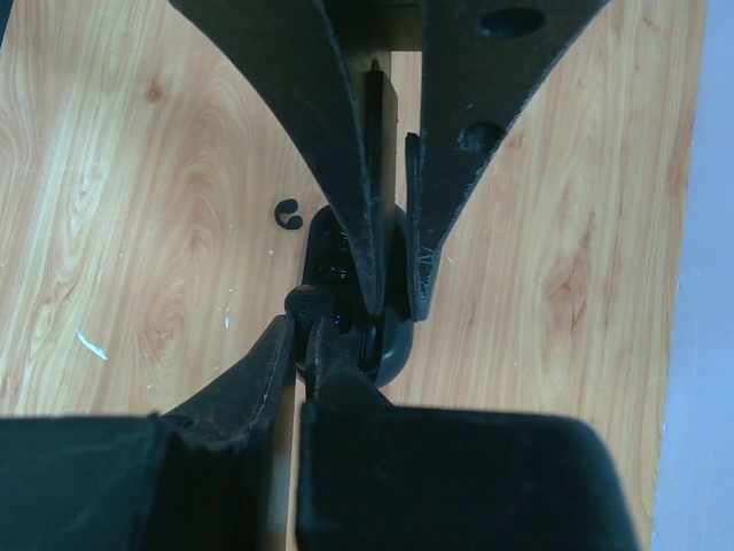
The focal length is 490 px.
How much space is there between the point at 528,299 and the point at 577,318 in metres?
0.065

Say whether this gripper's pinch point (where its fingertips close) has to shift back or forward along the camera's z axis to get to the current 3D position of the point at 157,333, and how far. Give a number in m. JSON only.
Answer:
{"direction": "forward", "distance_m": 0.232}

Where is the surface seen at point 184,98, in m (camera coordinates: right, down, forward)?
(-0.154, -0.149, 0.397)

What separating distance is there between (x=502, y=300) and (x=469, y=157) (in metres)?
0.426

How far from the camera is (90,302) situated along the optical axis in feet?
1.187

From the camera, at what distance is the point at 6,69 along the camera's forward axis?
346 mm

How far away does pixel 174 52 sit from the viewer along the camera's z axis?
1.298 feet

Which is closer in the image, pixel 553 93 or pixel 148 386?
pixel 148 386

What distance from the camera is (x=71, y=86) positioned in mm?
363

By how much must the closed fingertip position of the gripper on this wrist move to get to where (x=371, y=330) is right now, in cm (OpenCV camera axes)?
(2.2, 0.0, 1.0)

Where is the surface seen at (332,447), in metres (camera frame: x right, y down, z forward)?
(-0.002, 0.011, 0.032)

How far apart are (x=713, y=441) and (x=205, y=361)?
0.508 metres

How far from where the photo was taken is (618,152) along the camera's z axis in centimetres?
57.6

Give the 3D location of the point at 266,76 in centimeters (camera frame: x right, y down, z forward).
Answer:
(-1.7, -3.3, 8.1)

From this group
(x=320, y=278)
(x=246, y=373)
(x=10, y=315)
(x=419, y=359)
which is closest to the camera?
(x=246, y=373)

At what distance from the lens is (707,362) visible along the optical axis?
0.553 metres

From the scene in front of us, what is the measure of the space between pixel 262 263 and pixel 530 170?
0.979 feet

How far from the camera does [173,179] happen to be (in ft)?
1.281

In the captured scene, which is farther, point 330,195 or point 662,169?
point 662,169

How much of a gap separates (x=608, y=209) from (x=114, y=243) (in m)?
0.504

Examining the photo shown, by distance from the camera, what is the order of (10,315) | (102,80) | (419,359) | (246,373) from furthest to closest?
(419,359), (102,80), (10,315), (246,373)

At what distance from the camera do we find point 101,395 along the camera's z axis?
0.362 m

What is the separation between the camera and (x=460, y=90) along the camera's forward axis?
80 millimetres

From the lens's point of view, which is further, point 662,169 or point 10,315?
point 662,169

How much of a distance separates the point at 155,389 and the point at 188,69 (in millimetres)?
267

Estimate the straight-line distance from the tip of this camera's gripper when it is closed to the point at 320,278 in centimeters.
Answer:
2.6

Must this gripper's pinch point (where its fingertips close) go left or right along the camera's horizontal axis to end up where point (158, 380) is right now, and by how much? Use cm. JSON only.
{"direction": "left", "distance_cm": 14.5}
